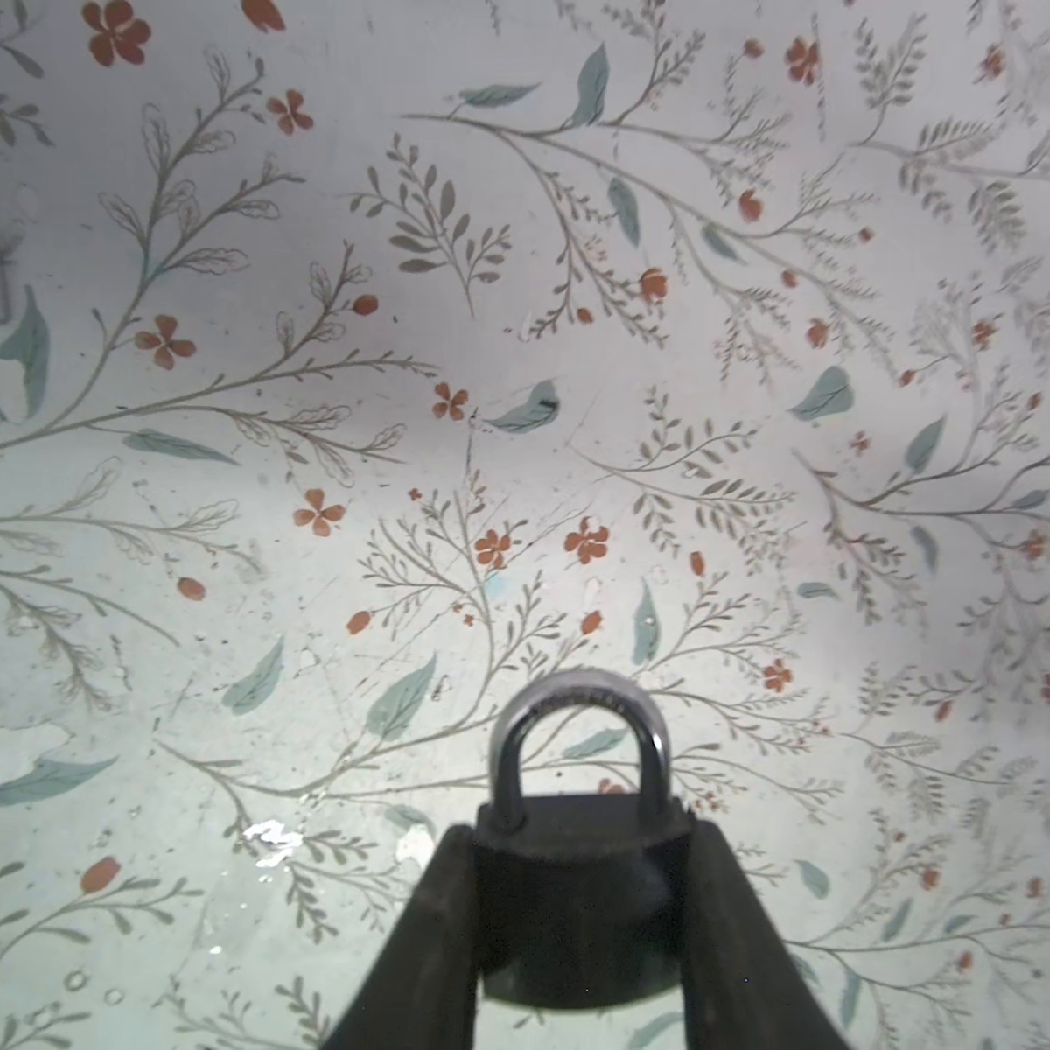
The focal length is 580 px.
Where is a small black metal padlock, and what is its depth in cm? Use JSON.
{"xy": [579, 858], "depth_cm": 7.8}
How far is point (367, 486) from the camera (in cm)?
19.5
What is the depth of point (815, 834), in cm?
26.8
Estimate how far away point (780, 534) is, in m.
0.250
